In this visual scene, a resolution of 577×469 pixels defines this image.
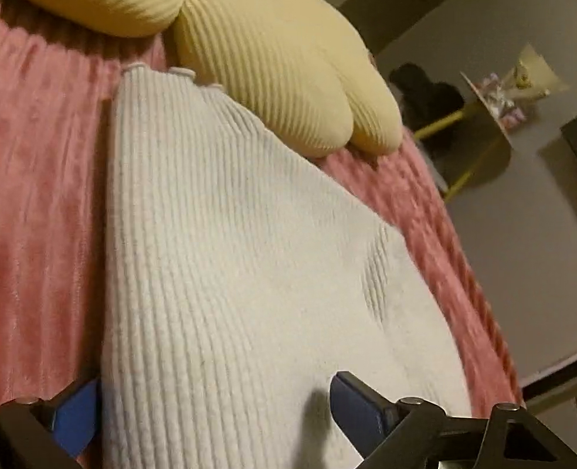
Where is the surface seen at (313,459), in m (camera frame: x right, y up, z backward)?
(0.010, -0.069, -0.123)

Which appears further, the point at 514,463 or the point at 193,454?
the point at 193,454

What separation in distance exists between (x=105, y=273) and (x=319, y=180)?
0.14 m

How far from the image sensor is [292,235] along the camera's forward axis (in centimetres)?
19.9

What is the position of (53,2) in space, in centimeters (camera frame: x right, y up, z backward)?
(-12.4, 13.5, -19.6)

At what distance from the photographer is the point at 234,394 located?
0.391 feet

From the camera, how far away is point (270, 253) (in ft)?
0.58

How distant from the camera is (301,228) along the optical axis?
0.21 meters

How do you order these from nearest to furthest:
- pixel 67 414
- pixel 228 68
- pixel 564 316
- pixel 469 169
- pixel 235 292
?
pixel 67 414
pixel 235 292
pixel 228 68
pixel 564 316
pixel 469 169

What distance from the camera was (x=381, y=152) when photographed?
0.43 meters

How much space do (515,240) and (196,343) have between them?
1.97 meters

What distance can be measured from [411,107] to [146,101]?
6.881 ft

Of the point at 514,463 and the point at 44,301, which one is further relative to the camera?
the point at 44,301

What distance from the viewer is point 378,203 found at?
0.38 m

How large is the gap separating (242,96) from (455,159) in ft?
6.81

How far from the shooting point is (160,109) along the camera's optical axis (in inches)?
7.35

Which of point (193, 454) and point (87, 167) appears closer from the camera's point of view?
point (193, 454)

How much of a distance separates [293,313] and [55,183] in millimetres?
105

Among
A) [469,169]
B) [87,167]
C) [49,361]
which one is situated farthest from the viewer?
[469,169]

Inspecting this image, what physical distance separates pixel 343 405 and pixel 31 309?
10.2 cm

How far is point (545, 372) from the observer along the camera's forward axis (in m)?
1.26

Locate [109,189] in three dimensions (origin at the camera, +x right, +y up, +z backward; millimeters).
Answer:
(-67, 18, -157)

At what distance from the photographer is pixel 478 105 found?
1834 mm
